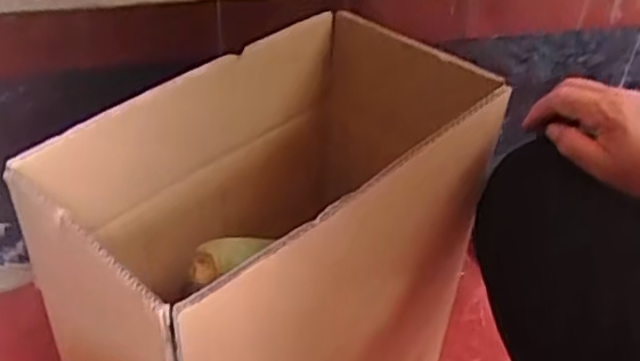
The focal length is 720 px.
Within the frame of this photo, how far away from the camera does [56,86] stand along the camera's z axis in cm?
86.7

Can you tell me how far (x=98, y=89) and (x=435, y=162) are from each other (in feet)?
1.683

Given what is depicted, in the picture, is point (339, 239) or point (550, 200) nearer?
point (339, 239)

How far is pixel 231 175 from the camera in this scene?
670 mm

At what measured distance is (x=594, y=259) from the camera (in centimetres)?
55.0

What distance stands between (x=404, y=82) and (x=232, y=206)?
0.202 meters

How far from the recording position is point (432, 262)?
63.0cm

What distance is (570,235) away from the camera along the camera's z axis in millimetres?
558

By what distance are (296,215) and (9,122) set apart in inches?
15.52

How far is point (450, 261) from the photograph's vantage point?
2.171 feet

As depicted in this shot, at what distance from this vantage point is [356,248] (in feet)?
1.629

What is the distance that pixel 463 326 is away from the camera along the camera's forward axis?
0.993 metres

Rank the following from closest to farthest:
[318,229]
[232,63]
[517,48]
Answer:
1. [318,229]
2. [232,63]
3. [517,48]

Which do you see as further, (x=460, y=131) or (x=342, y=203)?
(x=460, y=131)

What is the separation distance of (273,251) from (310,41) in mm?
307

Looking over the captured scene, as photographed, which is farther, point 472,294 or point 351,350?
point 472,294

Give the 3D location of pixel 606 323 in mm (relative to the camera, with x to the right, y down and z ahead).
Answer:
(213, 108, 549)

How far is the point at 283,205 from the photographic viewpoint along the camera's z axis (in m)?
0.748

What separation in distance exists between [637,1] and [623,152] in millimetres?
509

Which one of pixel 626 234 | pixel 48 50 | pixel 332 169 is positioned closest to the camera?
pixel 626 234

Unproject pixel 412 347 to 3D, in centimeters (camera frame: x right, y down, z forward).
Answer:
(9.0, 16.4, 70.3)

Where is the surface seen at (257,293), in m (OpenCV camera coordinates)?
(-0.037, 0.066, 0.414)

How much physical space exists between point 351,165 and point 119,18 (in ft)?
1.104
